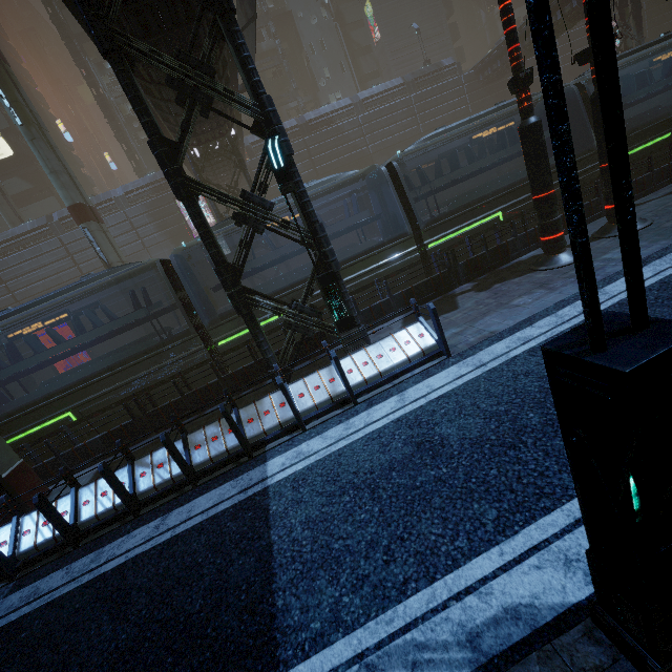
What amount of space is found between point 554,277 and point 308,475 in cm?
816

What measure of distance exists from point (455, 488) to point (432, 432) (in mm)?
1204

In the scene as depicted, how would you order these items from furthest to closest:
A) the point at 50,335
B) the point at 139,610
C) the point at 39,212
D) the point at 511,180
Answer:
the point at 39,212 → the point at 511,180 → the point at 50,335 → the point at 139,610

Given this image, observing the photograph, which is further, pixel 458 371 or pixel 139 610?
pixel 458 371

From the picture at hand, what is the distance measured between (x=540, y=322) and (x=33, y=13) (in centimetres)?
13015

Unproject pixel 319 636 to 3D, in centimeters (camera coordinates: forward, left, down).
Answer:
(335, 16, 300)

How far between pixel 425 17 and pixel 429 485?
58.4 metres

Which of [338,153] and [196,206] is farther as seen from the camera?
[338,153]

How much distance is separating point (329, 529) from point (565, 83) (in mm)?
52290

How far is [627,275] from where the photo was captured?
1.59 meters

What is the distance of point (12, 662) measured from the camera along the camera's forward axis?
4578 millimetres

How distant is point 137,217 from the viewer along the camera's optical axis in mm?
30938

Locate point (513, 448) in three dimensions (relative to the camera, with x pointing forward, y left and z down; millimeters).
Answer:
(4473, -2369, 1503)

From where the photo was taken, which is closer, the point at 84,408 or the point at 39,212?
the point at 84,408

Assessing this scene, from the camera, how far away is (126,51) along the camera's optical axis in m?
7.13

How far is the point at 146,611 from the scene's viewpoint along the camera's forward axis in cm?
445

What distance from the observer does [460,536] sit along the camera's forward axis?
3.70m

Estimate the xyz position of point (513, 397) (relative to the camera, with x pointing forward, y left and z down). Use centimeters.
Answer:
(539, -285, 98)

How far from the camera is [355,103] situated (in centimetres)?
3344

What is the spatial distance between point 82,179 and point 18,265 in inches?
1063

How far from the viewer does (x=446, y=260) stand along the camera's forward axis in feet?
36.9

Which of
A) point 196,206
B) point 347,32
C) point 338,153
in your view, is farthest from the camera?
point 347,32

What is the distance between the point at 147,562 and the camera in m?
5.30
